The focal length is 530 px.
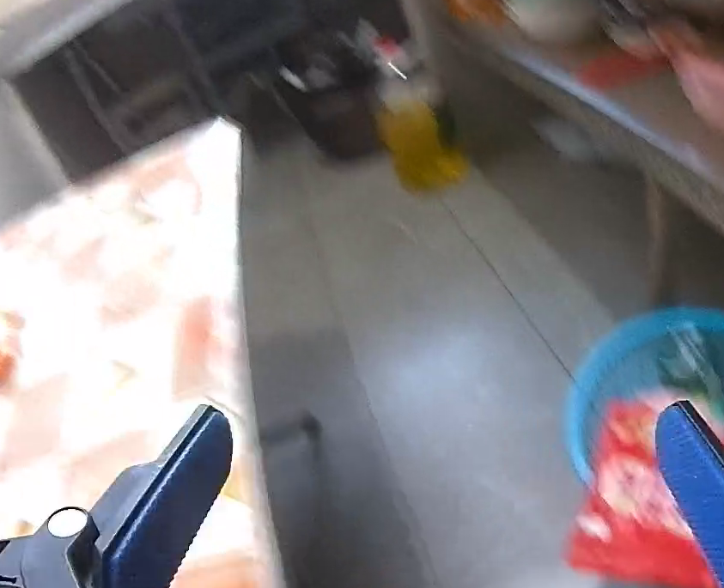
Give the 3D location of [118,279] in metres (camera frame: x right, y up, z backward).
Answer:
(-0.207, 0.010, -0.417)

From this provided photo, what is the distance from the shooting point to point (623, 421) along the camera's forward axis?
41.8 cm

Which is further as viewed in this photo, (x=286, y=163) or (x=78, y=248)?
(x=286, y=163)

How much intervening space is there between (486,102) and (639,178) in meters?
0.37

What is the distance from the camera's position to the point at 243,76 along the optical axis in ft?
4.75

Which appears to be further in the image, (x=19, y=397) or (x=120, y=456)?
(x=19, y=397)

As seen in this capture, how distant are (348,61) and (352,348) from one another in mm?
732

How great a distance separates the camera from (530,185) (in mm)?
1040

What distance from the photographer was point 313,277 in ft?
3.57

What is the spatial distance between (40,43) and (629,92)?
1.23m

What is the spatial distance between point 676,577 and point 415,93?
974mm

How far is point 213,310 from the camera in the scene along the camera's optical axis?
0.33m

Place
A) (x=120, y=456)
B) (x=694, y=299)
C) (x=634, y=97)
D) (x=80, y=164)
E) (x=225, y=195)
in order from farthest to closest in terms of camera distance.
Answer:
(x=80, y=164) → (x=694, y=299) → (x=634, y=97) → (x=225, y=195) → (x=120, y=456)

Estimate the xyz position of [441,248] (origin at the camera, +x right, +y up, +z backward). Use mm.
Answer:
(153, 87, -1008)

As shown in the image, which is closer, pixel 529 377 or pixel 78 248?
pixel 78 248

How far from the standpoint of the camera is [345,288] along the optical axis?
102.8 centimetres

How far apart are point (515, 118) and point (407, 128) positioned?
0.26m

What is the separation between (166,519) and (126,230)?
1.484ft

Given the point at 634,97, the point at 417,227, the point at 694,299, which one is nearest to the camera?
the point at 634,97

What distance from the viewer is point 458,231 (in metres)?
1.03

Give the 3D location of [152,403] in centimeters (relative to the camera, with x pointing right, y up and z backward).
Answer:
(-12.4, -6.4, -29.0)

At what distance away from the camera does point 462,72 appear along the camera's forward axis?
1035 mm

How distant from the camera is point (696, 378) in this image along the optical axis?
44.3 centimetres
